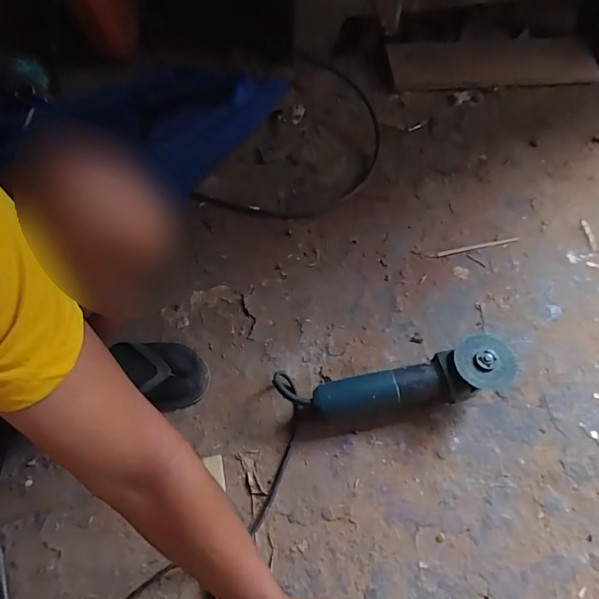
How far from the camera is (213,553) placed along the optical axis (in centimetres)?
38.0

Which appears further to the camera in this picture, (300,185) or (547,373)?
(300,185)

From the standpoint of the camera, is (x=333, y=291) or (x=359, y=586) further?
(x=333, y=291)

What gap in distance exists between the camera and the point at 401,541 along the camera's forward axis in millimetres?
556

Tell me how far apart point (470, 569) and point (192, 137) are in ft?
2.932

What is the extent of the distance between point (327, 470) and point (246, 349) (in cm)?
22.7

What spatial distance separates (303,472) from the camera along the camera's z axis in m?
0.603

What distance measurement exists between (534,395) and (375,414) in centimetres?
24.9

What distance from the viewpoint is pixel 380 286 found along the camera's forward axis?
0.737 m

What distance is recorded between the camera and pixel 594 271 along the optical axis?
0.739m

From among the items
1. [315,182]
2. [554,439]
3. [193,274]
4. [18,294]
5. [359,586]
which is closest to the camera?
[18,294]

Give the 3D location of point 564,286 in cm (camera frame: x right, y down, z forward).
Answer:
(46.3, -2.3, 72.6)

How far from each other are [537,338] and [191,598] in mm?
638

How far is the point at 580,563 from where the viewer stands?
1.788ft

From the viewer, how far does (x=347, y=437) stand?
62.3cm

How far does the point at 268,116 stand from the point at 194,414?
630 mm

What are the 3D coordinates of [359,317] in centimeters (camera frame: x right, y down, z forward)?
(10.3, 3.0, 71.0)

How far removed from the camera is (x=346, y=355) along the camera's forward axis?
26.86 inches

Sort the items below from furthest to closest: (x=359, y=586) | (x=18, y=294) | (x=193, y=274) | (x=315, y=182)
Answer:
(x=315, y=182), (x=193, y=274), (x=359, y=586), (x=18, y=294)

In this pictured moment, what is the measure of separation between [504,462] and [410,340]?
0.220 m

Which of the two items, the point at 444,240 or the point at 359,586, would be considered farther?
the point at 444,240

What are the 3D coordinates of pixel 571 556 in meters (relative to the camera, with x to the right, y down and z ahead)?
(0.357, 0.337, 0.546)

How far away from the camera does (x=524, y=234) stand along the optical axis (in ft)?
2.577
